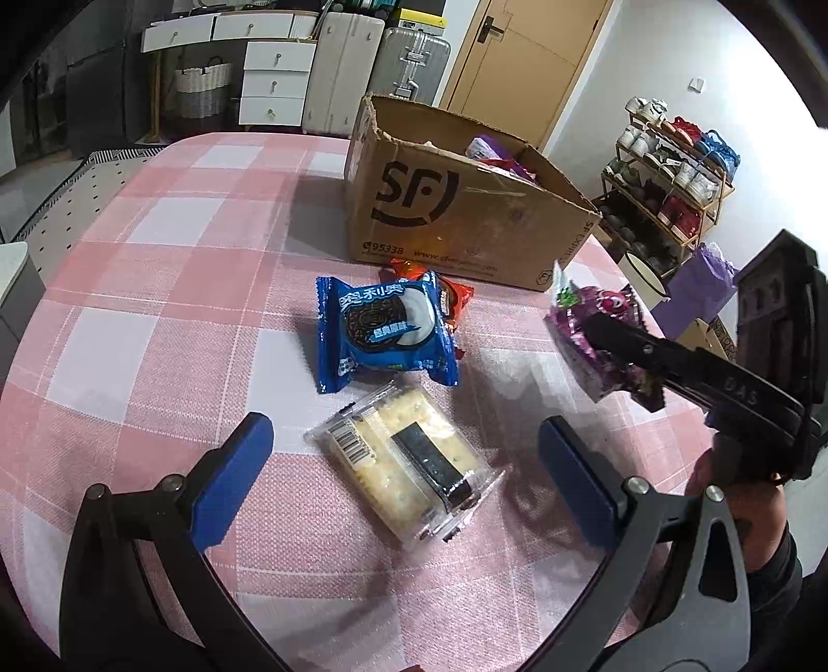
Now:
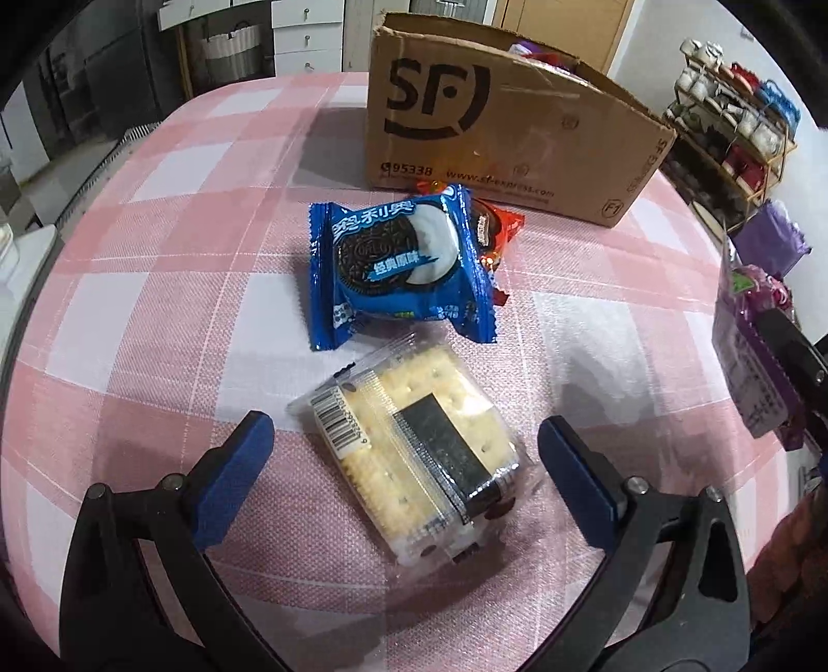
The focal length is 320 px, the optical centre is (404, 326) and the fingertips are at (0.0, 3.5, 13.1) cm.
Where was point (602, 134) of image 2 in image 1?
[539, 222]
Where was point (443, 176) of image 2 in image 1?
[412, 255]
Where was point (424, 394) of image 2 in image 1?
[410, 422]
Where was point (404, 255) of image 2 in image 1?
[396, 324]
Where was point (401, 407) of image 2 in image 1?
[395, 432]
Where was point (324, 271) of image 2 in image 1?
[330, 332]
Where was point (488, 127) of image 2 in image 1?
[451, 219]
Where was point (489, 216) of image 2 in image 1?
[448, 291]
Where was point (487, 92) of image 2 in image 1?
[454, 192]
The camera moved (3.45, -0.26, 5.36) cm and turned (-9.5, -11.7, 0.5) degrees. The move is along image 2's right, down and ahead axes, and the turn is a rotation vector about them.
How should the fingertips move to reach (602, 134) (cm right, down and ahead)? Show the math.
Same point in image 1: (539, 222)
Lens distortion: too large to triangulate
Estimated depth ≈ 16.8 cm
Right of the camera ≈ 14.4 cm
Down from the camera ≈ -13.9 cm
Offset = (right, down, depth) - fingertips = (14.4, -13.9, 16.8) - (0.0, 3.5, 13.1) = (14.4, -17.4, 3.7) cm
Between the fingers? no
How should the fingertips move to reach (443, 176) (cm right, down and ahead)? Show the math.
Same point in image 1: (412, 255)
Lens distortion: too large to triangulate
Estimated depth ≈ 21.9 cm
Right of the camera ≈ 2.9 cm
Down from the camera ≈ -11.2 cm
Offset = (right, down, depth) - fingertips = (2.9, -11.2, 21.9) - (0.0, 3.5, 13.1) = (2.9, -14.7, 8.8) cm
Between the fingers? no
